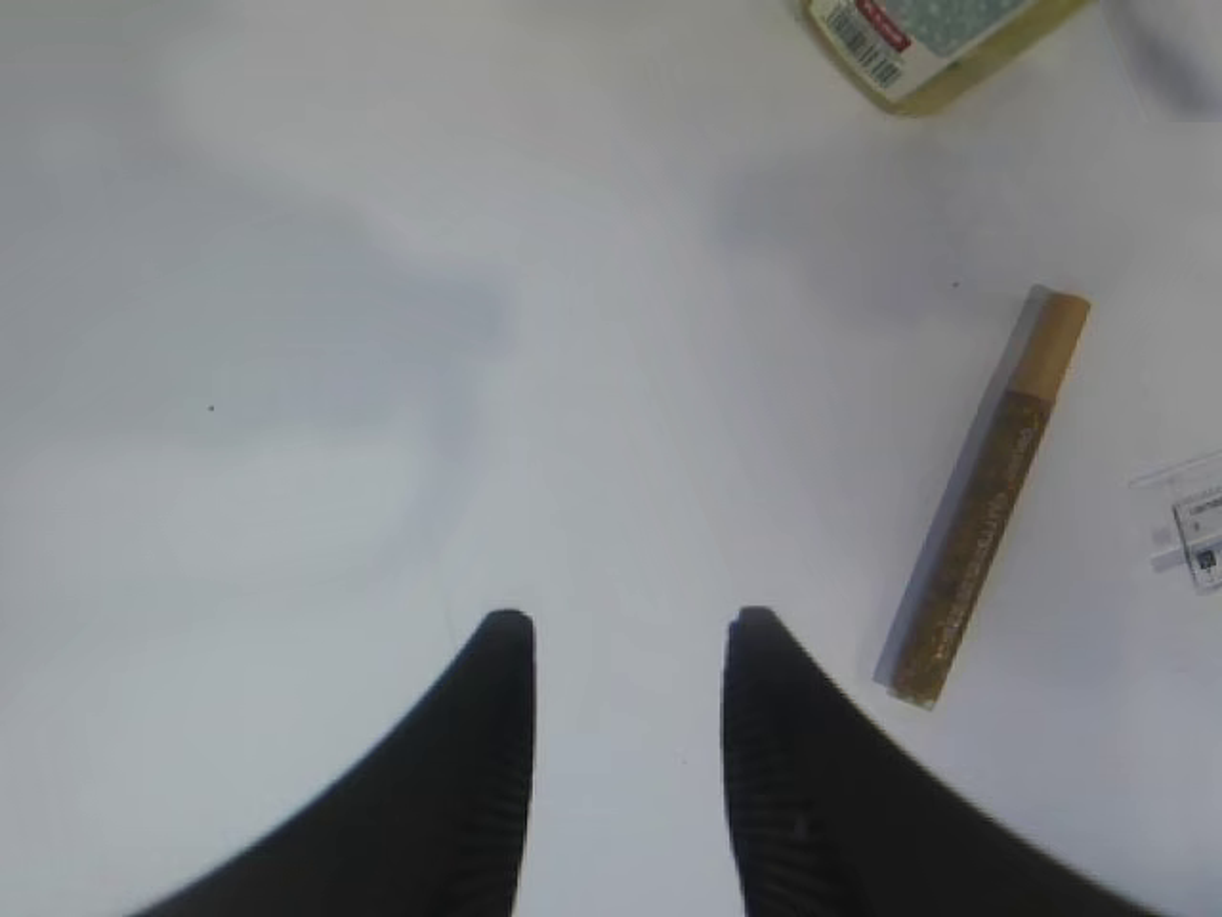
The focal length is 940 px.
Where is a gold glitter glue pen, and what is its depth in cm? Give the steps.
Location: (990, 472)
Edge pixels: (901, 698), (1060, 295)
Size in pixels = √((1060 - 901)² + (698 - 295)²) = 433 px
Real size ≈ 12.9 cm
Distance = focal length · real size / size in pixels = 940 · 12.9 / 433 = 28.0 cm
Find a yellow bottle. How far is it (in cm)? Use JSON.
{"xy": [913, 56], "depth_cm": 24.6}
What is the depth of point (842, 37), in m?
0.26
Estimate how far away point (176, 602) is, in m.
0.27
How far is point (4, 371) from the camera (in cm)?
26.6
